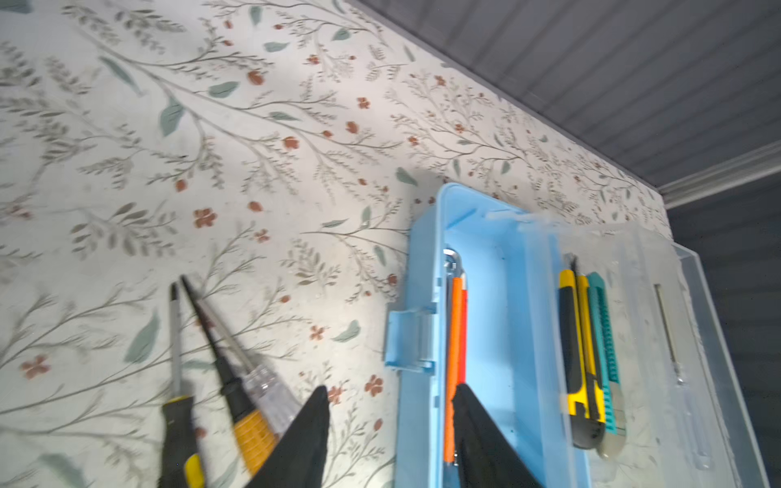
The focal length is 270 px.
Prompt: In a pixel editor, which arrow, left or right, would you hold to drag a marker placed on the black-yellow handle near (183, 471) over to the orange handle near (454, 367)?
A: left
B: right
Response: B

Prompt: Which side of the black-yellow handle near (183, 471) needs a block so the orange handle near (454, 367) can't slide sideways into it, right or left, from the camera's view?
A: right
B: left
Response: A

